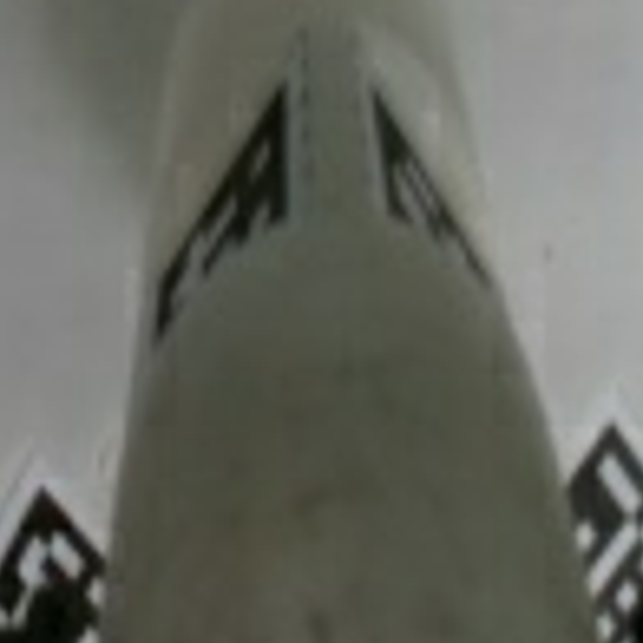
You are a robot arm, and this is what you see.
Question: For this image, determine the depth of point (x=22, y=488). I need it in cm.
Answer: 16.4

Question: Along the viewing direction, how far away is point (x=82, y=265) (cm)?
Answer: 15.3

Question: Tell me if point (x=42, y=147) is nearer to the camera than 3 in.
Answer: no

